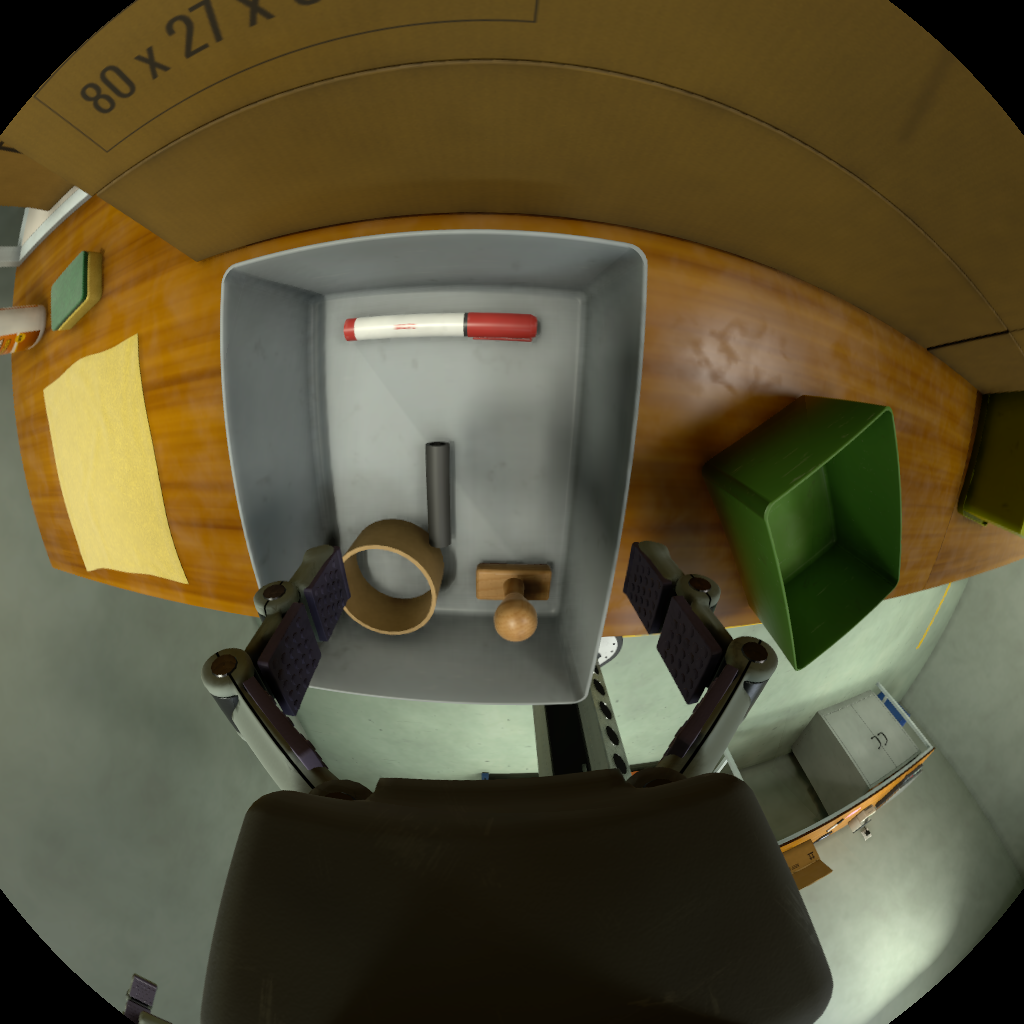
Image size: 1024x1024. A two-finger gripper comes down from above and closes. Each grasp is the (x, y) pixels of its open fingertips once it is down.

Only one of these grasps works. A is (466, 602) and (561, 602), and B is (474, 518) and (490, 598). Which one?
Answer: A

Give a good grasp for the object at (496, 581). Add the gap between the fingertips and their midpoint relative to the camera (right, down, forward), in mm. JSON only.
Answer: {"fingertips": [[484, 609], [544, 603]], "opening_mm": 45, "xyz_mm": [2, 71, 282]}

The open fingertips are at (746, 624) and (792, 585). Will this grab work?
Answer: Yes

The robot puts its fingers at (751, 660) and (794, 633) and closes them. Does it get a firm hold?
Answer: No

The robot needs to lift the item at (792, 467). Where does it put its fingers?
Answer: [[737, 589], [786, 559]]

